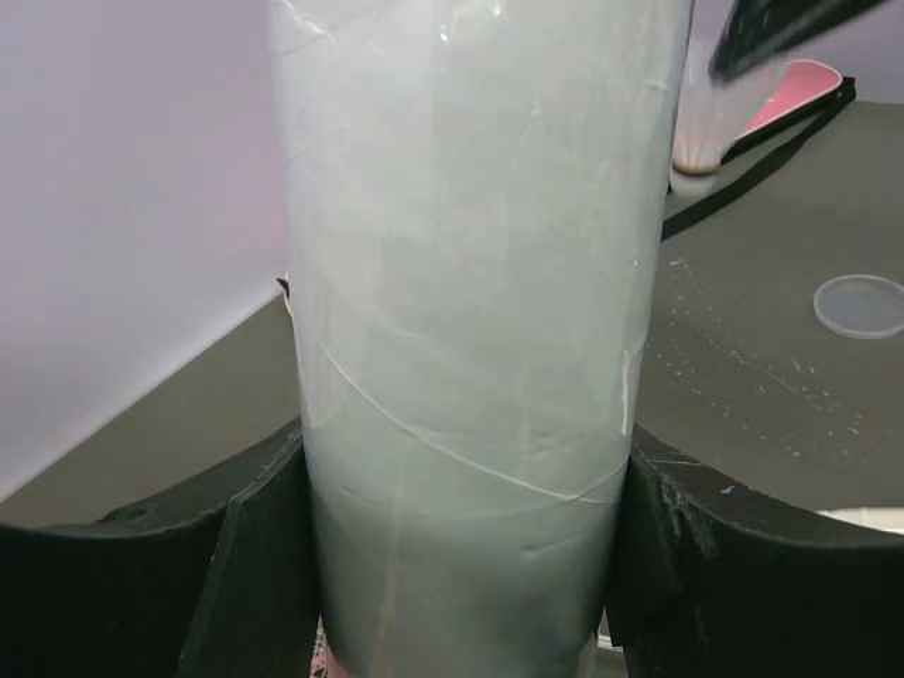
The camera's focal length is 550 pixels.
Does the shuttlecock appear on the right-hand side relative to the gripper?
A. Yes B. No
Answer: A.
fingertips—the long white translucent tube distance?
A. 9 centimeters B. 4 centimeters C. 3 centimeters D. 6 centimeters
Answer: A.
At what distance from the camera does the shuttlecock appear?
A. 43 centimeters B. 30 centimeters
Answer: B.
